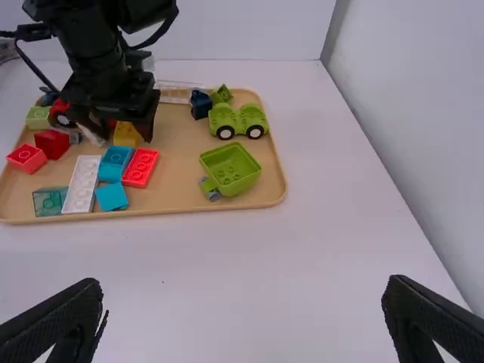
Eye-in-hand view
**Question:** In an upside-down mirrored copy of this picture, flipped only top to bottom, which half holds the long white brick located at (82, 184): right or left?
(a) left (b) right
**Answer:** a

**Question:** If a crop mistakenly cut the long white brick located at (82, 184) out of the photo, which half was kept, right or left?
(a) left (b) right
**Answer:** b

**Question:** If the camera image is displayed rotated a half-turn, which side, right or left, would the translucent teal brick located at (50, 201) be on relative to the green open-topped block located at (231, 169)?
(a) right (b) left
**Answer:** a

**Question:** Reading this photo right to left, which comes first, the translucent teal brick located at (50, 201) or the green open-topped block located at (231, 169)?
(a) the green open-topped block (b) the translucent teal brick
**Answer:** a

